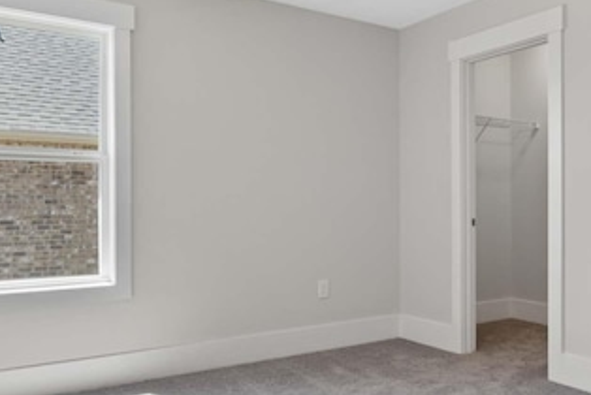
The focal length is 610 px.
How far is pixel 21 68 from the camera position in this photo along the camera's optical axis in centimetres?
347

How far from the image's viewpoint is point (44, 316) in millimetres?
3437

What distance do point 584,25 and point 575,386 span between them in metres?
2.01

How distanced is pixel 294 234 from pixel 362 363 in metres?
1.00

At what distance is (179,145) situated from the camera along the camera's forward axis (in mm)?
3841

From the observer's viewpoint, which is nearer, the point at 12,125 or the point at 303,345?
the point at 12,125

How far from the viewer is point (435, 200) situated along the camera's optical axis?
4351 mm

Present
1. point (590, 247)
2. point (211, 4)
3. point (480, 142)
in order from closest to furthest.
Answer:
point (590, 247)
point (211, 4)
point (480, 142)

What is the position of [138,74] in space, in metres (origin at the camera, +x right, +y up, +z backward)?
(-0.90, 0.72, -3.72)

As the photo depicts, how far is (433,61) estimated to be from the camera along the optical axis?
436cm

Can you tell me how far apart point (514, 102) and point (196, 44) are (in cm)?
299

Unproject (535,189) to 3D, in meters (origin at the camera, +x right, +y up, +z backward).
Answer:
(2.12, 0.07, -5.17)

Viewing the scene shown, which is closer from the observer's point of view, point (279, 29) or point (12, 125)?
point (12, 125)

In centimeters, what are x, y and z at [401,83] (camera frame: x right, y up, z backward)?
(84, 88, -468)

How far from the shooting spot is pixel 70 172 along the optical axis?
359 centimetres

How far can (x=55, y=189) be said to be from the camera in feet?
11.6

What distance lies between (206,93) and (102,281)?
1.30 m

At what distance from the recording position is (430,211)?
14.4 feet

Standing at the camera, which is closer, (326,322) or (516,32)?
(516,32)

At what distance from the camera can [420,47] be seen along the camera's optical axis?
14.7ft

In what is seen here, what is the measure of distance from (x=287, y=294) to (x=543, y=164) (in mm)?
2587

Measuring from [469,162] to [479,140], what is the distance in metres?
1.20

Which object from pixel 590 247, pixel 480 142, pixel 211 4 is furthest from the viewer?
pixel 480 142
